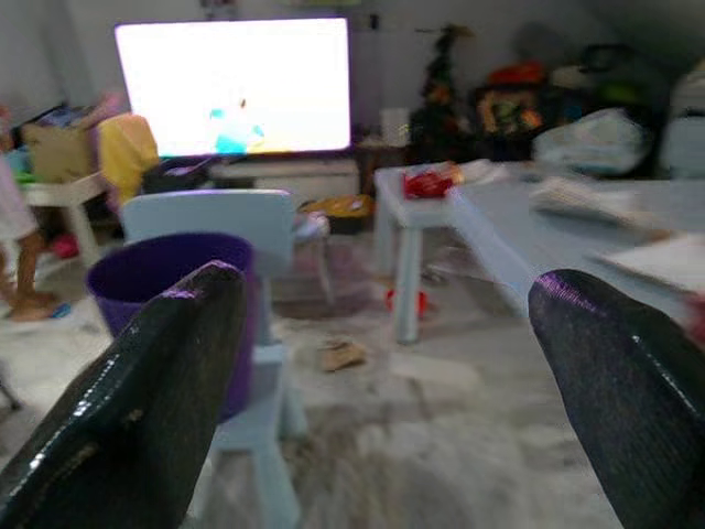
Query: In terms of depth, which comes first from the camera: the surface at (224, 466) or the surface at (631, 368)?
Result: the surface at (631, 368)
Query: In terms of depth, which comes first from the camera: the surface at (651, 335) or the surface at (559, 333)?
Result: the surface at (651, 335)
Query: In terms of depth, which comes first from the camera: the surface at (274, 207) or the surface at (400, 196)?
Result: the surface at (274, 207)
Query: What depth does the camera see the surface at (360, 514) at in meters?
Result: approximately 0.937 m
